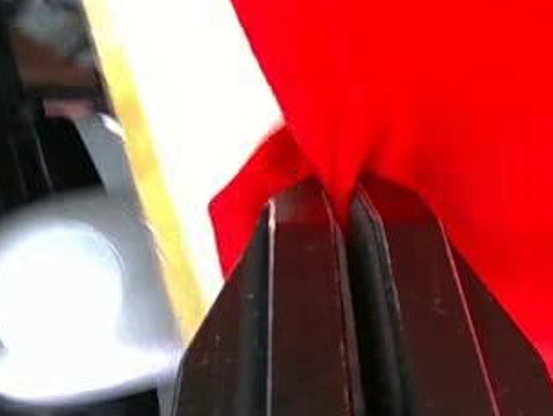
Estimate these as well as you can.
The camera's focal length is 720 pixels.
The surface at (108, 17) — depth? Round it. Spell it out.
seven inches
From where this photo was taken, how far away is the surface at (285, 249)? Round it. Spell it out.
three inches
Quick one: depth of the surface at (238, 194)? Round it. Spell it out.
four inches
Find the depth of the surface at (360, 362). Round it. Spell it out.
three inches
